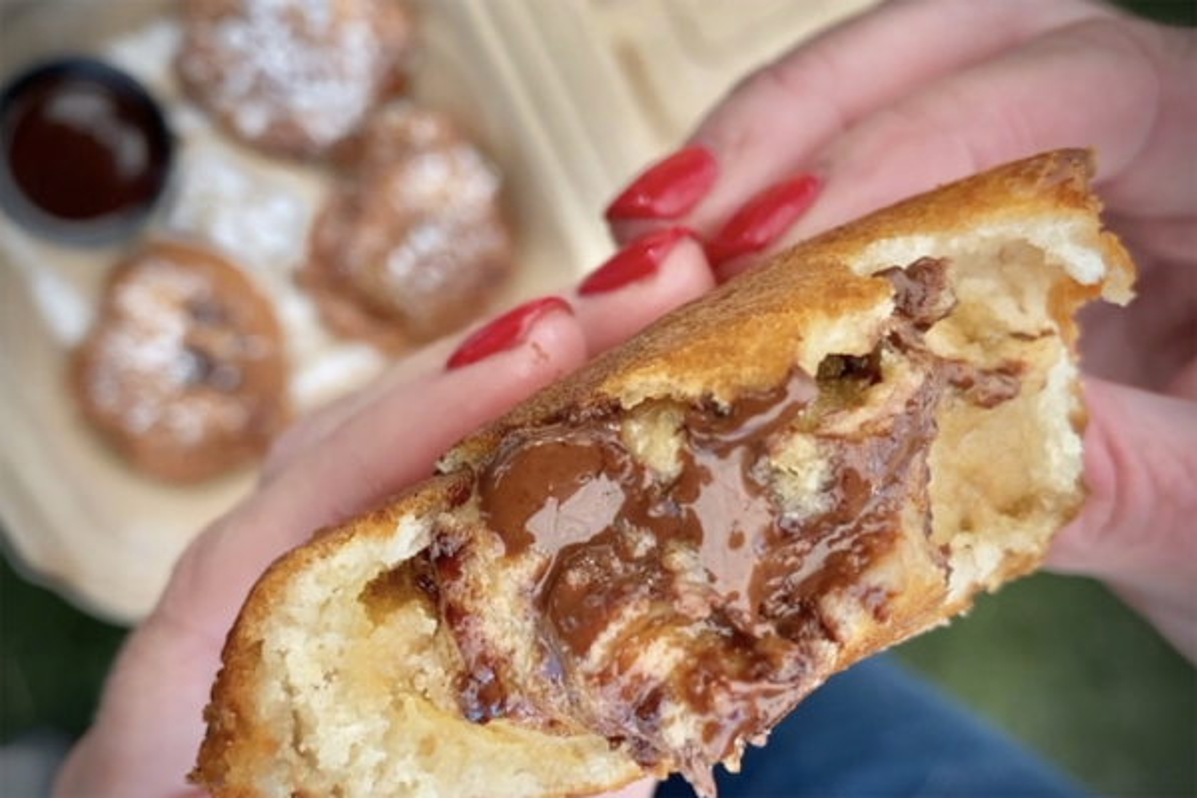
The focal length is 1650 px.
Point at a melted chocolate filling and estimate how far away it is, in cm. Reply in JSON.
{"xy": [709, 547], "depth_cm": 15.9}
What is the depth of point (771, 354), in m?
0.16
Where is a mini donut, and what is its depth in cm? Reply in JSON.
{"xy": [407, 234], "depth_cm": 29.0}
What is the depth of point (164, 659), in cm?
21.2
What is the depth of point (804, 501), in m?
0.16
